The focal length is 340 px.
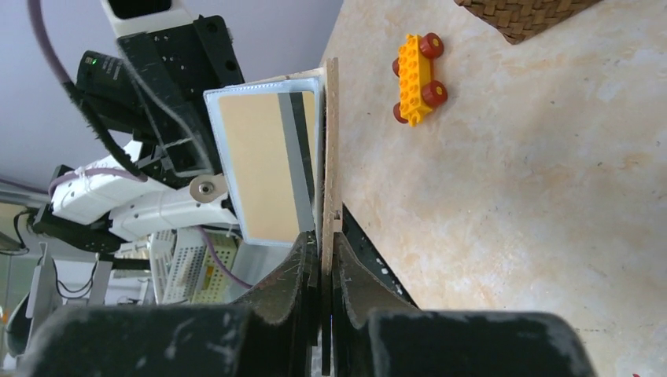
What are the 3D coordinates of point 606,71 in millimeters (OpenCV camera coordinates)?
(197, -86, 242)

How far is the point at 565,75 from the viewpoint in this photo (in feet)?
0.876

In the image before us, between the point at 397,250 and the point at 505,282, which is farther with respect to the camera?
the point at 397,250

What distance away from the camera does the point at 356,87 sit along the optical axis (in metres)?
0.550

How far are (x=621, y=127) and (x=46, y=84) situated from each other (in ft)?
2.671

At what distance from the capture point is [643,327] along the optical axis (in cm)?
20.0

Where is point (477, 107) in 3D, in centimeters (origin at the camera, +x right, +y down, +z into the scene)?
(14.3, -8.2, 33.5)

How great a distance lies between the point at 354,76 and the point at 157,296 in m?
0.826

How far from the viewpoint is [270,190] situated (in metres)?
0.196

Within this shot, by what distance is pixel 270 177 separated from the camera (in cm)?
19.2

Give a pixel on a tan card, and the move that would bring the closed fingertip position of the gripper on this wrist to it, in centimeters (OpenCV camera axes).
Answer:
(263, 168), offset (-3.6, -3.3, 4.3)

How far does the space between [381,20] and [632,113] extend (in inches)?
15.36

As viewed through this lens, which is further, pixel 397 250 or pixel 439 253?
pixel 397 250

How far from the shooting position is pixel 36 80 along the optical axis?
23.32 inches

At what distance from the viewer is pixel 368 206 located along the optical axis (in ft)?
1.518

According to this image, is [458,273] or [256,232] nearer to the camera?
[256,232]

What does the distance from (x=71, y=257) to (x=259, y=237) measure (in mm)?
665

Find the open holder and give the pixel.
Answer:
(329,141)

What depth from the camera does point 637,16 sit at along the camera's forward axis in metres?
0.233
